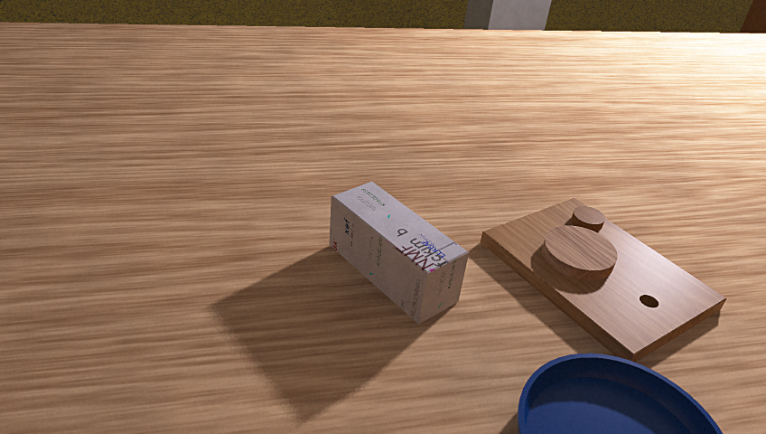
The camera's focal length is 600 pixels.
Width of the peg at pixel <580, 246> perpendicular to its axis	4 cm
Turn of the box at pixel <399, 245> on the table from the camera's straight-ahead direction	43°
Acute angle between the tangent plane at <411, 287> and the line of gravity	0°
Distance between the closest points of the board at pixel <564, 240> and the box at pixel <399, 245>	5 cm
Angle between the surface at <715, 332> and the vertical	90°
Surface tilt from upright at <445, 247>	90°
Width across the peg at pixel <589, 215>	2 cm
